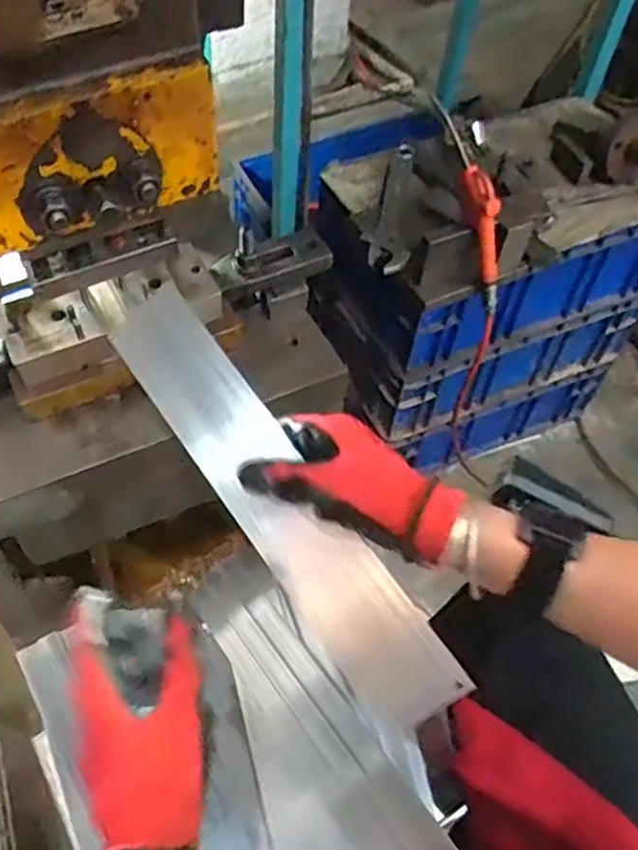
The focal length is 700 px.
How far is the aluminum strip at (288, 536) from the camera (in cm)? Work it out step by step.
Edge pixels: (132, 310), (439, 710)
Physical size ≈ 33.4 cm
Apparent size = √((439 - 132)² + (710 - 310)²) = 504 px
Distance = focal length × physical size / apparent size = 700 × 33.4 / 504 = 46.4 cm
